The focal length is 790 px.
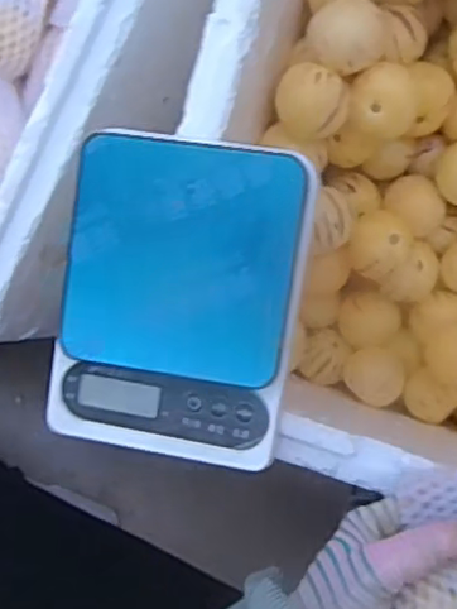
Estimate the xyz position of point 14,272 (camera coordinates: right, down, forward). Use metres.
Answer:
(-0.132, -0.019, 0.494)

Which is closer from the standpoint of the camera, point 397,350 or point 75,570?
point 75,570

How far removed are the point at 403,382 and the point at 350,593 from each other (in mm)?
267

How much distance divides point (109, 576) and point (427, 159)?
0.368 meters

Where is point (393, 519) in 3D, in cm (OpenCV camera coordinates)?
(8.7, 11.3, 40.7)

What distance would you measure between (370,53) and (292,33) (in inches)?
2.27

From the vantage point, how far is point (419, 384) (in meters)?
0.608

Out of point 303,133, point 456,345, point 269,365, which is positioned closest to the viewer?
point 269,365

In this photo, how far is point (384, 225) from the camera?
563 millimetres

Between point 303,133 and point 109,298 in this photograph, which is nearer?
point 109,298

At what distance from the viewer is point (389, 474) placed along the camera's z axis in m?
0.446

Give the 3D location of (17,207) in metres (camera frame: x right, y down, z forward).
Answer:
(-0.126, -0.056, 0.485)

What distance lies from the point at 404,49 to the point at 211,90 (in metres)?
0.149

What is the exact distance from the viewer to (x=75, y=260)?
1.441 ft

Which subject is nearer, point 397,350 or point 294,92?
point 294,92

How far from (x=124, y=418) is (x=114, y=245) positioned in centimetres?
9.9

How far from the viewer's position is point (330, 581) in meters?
0.381

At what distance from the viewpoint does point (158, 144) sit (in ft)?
1.405

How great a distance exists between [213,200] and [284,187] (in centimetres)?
3.8

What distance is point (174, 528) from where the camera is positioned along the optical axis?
807 mm

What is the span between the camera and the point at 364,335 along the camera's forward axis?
2.063 feet

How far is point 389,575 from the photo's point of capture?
14.45 inches

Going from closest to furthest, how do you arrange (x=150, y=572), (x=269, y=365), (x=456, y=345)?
(x=269, y=365) → (x=150, y=572) → (x=456, y=345)
